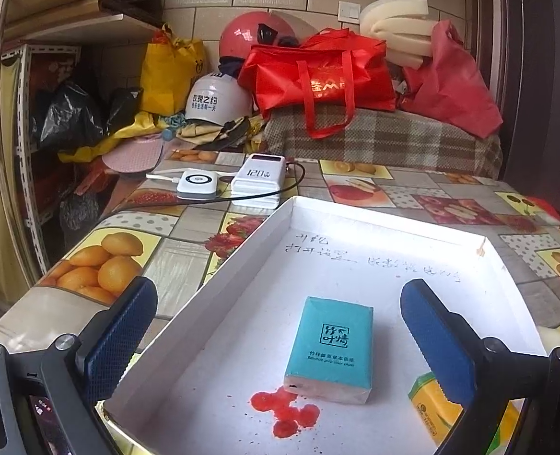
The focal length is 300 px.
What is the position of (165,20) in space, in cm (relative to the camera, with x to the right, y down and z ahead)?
(-43.9, -77.6, 85.6)

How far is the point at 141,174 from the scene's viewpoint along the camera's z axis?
729 mm

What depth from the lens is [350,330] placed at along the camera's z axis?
18.0 cm

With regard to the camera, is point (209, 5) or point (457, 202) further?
point (209, 5)

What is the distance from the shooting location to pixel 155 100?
772 mm

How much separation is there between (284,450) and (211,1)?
1209mm

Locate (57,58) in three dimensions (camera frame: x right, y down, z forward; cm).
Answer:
(-76.1, -55.0, 66.2)

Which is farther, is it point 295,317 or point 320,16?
point 320,16

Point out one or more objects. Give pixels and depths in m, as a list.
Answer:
- teal tissue pack (330,348): 0.166 m
- red stain (285,411): 0.153 m
- white tray (378,224): 0.327 m

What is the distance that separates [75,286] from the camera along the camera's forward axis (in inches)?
8.38

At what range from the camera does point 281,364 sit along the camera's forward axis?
0.608 ft

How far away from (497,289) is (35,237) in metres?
1.143

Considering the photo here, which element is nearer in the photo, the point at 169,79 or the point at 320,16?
the point at 169,79

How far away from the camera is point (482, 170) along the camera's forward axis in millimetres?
714

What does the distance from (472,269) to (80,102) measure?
100.8 cm

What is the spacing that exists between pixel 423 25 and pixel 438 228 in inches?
27.81

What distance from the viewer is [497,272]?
0.798 feet

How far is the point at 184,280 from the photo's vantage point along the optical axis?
0.847 ft
